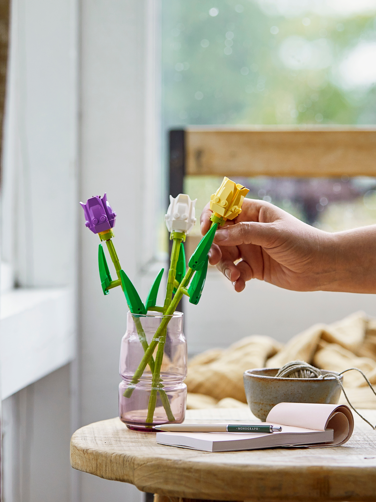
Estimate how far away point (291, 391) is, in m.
1.783
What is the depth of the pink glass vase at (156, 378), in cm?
173.6
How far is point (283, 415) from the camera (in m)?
1.703
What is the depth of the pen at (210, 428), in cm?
171.9
